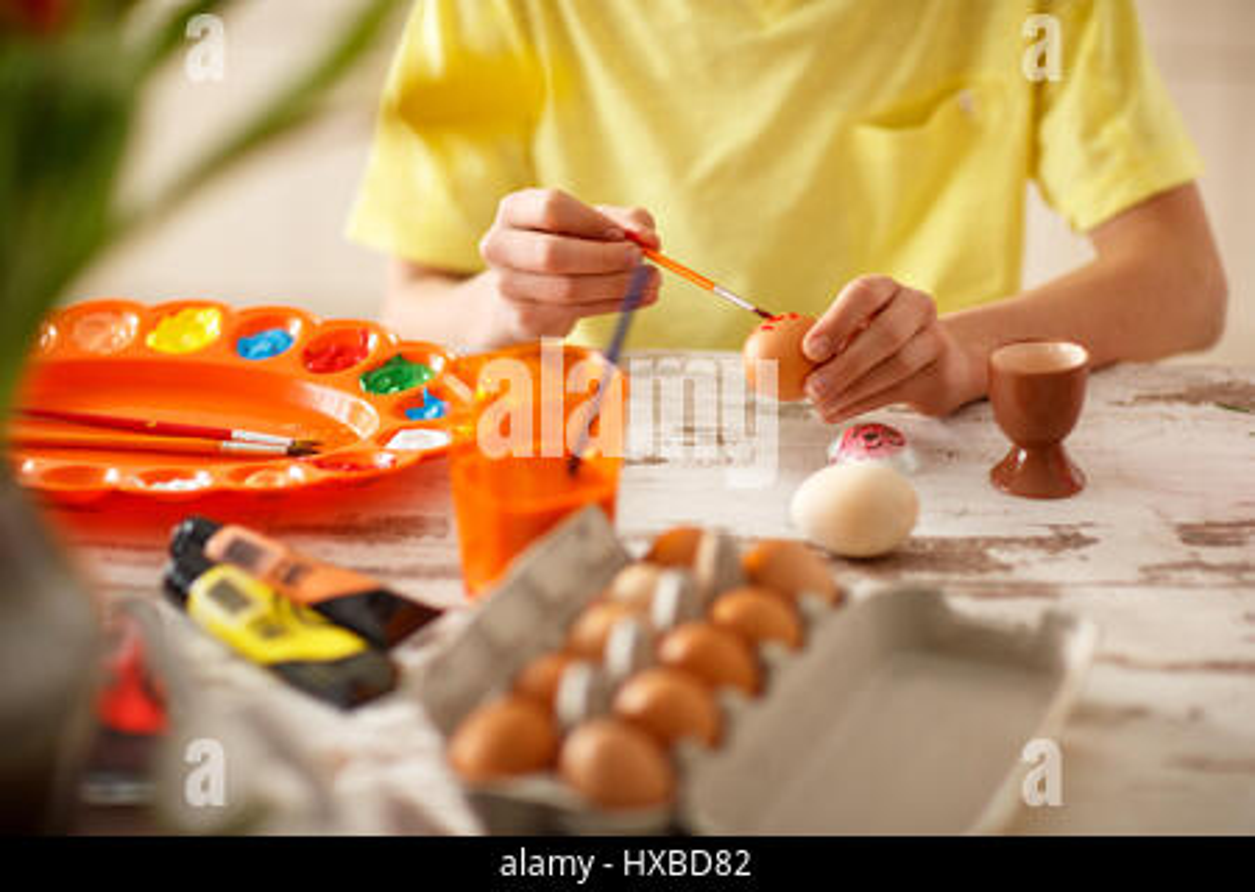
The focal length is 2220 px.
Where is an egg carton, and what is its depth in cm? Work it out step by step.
Pixel: (812, 709)
Endpoints: (422, 681), (1058, 726)
Size in pixels = sqrt((1058 - 422)^2 + (726 - 681)^2) = 638 px
True size: about 23.8 cm
Depth = focal length * true size / size in pixels = 2220 * 23.8 / 638 = 82.8 cm
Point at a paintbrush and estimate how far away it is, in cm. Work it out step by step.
Pixel: (149, 444)
Endpoints: (12, 436), (316, 450)
Size in pixels = sqrt((316 - 12)^2 + (450 - 436)^2) = 304 px
True size: about 14.5 cm
Depth = focal length * true size / size in pixels = 2220 * 14.5 / 304 = 105.9 cm
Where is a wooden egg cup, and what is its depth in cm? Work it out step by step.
Pixel: (1038, 416)
Endpoints: (1036, 497), (1038, 341)
Size in pixels = sqrt((1038 - 1036)^2 + (497 - 341)^2) = 156 px
True size: about 7.1 cm
Depth = focal length * true size / size in pixels = 2220 * 7.1 / 156 = 101.0 cm
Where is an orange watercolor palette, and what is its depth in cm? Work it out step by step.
Pixel: (235, 397)
Endpoints: (23, 397), (458, 397)
Size in pixels = 458 - 23 = 435 px
True size: about 22.0 cm
Depth = focal length * true size / size in pixels = 2220 * 22.0 / 435 = 112.3 cm
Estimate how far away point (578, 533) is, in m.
0.86
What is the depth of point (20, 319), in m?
0.72
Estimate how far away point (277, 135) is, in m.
0.70
